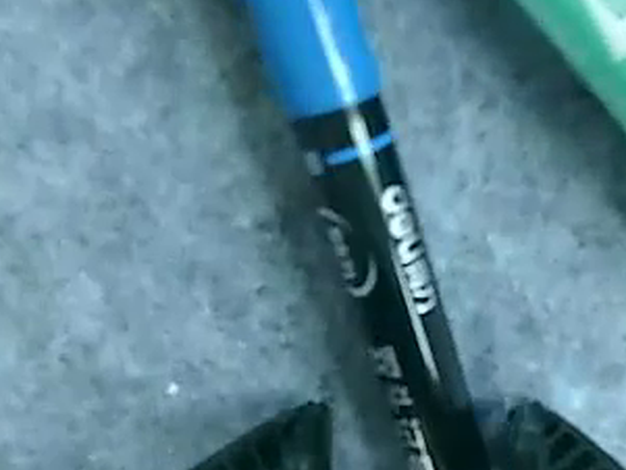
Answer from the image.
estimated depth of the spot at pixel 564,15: 9.5 cm
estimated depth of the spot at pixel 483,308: 11.7 cm
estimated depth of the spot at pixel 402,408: 11.2 cm
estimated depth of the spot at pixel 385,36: 11.1 cm
